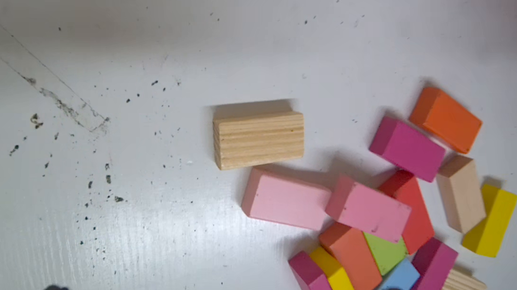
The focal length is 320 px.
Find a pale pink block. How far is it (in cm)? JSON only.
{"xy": [282, 200], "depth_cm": 21.7}
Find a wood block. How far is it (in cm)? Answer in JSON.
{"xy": [263, 139], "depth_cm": 20.4}
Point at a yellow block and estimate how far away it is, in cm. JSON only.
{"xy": [339, 283], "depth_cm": 22.7}
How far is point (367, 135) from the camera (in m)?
0.248
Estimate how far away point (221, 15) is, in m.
0.197
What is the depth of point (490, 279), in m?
0.325
